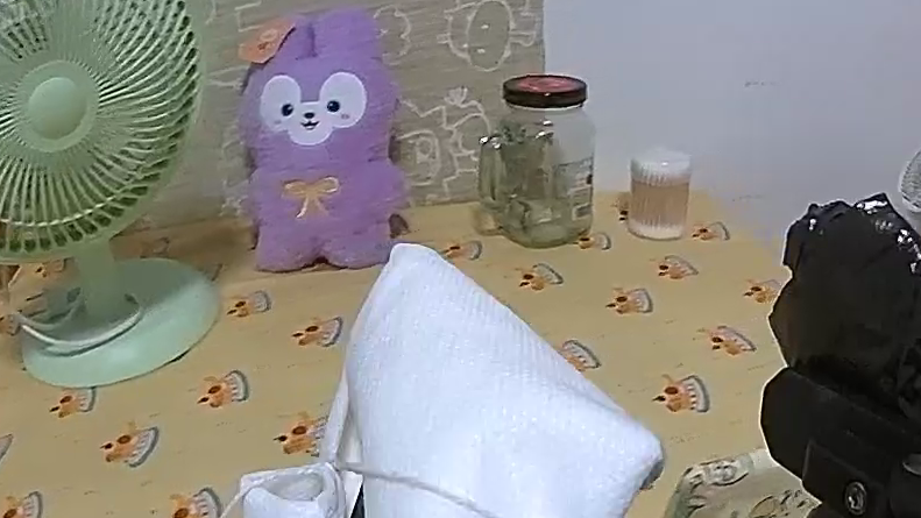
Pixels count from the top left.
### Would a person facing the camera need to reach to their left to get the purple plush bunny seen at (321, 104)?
No

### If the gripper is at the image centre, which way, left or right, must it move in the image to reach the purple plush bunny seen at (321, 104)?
Left

